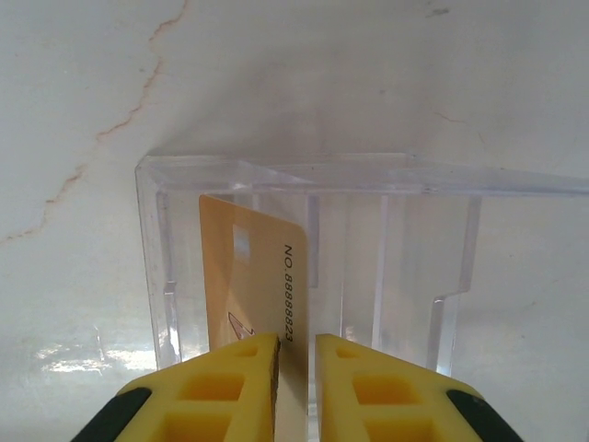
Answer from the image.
Check whether the spot at (47,238) lies at a greater depth than the credit card near (253,275). Answer in JSON.
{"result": true}
How far into the scene is the spot at (321,192), counting from the camera? (in millimetres) Answer in JSON.
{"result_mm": 128}
For this image, determine the depth of the spot at (533,331). (in millimetres) Answer in JSON.
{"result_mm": 152}
